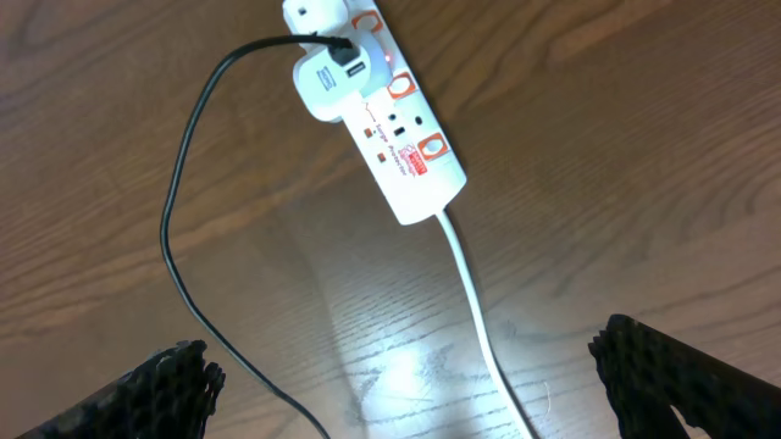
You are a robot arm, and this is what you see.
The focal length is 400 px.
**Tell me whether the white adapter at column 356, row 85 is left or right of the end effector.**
Left.

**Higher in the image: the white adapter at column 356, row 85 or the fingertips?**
The white adapter at column 356, row 85.

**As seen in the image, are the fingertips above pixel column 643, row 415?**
Yes.

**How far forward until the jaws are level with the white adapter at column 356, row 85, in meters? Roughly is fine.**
Approximately 0.22m.

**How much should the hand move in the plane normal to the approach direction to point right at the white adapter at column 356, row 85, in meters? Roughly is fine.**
Left 0.02m / up 0.04m.

